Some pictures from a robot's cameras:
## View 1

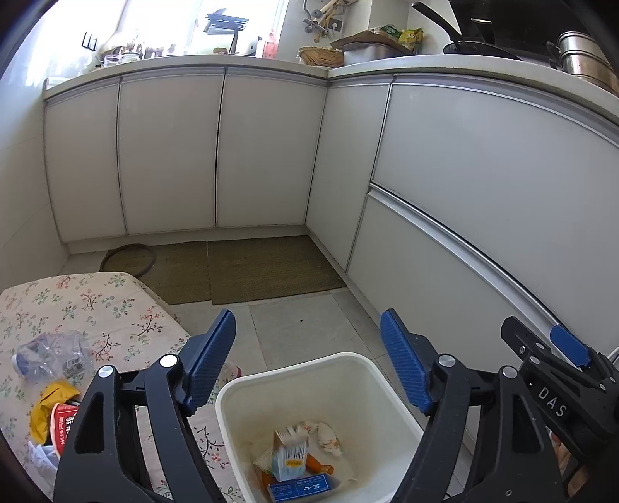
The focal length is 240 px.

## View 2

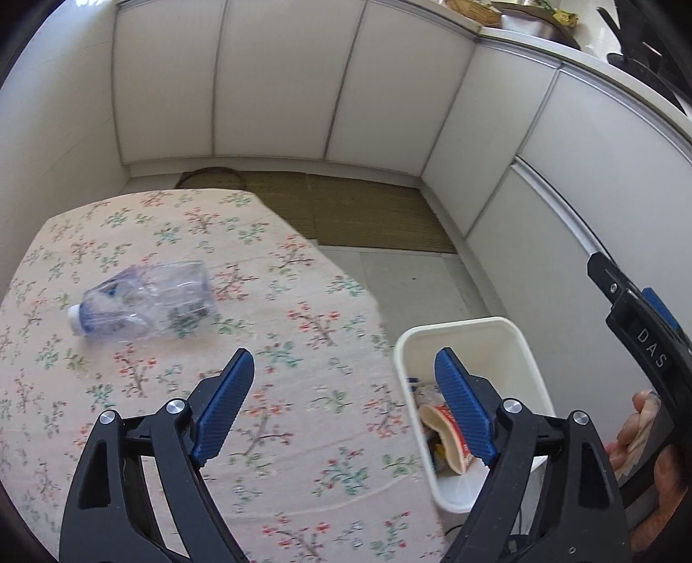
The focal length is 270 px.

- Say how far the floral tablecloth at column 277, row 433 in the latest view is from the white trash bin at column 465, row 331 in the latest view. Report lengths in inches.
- 10.3 in
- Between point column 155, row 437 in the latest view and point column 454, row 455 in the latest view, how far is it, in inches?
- 16.1 in
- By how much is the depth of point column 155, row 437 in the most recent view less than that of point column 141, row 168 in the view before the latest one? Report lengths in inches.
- 24.4 in
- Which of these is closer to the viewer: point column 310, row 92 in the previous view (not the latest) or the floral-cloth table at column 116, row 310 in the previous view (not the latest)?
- the floral-cloth table at column 116, row 310 in the previous view (not the latest)
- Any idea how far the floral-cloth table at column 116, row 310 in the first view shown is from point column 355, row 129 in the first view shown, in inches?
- 30.0 in
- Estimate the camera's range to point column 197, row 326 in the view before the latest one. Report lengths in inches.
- 23.9 in
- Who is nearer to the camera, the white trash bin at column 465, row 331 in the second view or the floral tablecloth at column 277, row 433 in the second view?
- the floral tablecloth
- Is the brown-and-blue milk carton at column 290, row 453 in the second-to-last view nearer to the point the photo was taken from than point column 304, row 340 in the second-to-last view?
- yep
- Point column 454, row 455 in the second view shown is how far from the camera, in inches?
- 12.6 in
